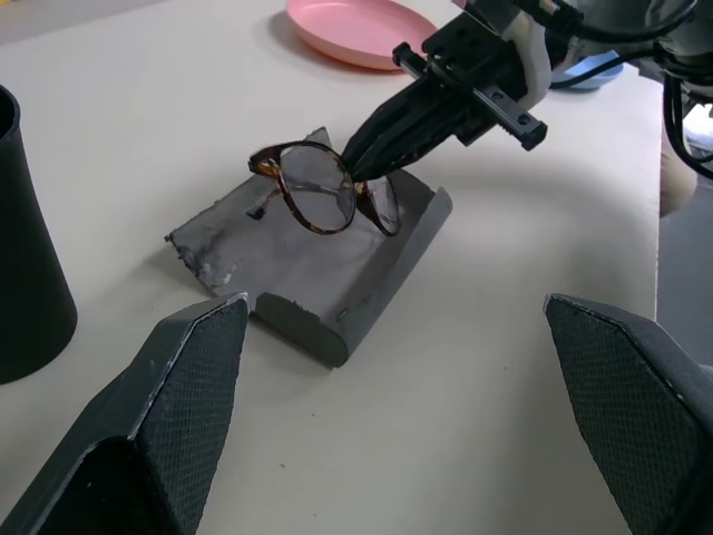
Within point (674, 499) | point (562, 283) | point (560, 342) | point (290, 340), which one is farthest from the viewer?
point (562, 283)

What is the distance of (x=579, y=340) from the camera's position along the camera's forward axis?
8.8cm

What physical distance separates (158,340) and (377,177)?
0.20m

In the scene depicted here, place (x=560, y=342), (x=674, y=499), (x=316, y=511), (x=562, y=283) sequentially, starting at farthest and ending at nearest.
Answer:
(x=562, y=283)
(x=316, y=511)
(x=560, y=342)
(x=674, y=499)

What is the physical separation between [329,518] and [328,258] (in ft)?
0.49

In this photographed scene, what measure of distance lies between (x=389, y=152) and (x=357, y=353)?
115mm

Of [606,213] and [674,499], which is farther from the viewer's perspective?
[606,213]

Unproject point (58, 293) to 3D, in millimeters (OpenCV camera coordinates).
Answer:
(-139, 11, 200)

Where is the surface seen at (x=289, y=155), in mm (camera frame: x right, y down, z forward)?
(-36, -58, 225)

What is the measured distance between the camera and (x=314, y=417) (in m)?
0.21

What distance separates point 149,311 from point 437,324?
0.16 metres

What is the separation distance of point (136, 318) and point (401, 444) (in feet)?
0.50

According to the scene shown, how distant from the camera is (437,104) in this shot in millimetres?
245

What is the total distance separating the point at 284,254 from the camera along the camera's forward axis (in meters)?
0.28

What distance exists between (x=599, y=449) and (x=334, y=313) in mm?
182

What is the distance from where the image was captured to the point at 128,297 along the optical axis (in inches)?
9.39

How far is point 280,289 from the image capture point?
0.26m

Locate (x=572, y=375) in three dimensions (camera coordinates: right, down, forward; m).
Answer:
(0.044, 0.022, 0.091)

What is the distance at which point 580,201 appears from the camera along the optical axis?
1.278 ft

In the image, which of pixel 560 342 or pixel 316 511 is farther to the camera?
pixel 316 511

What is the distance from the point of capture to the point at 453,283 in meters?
0.29

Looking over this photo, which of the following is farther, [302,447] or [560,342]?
[302,447]

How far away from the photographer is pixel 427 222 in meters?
0.29
